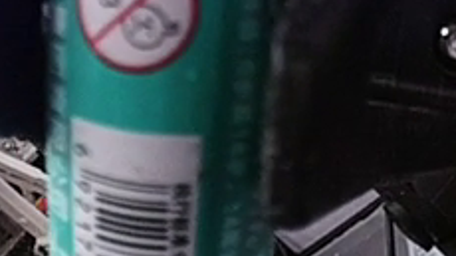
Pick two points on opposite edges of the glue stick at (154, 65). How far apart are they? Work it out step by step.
True size ≈ 1.7 cm
Endpoints: (53, 64), (266, 68)
Size in pixels = √((266 − 53)² + (68 − 64)²) = 213 px
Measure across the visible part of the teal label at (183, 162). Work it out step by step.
True size ≈ 1.8 cm
Endpoints: (50, 152), (257, 168)
Size in pixels = √((257 − 50)² + (168 − 152)²) = 208 px
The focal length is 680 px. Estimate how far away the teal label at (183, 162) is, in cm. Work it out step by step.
Distance from the camera = focal length × true size / size in pixels = 680 × 1.8 / 208 = 5.9 cm
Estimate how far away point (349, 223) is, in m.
0.75
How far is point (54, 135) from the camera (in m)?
0.06
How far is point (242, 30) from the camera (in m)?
0.05
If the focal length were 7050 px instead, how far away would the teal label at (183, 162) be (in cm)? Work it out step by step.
Distance from the camera = focal length × true size / size in pixels = 7050 × 1.8 / 208 = 61.0 cm
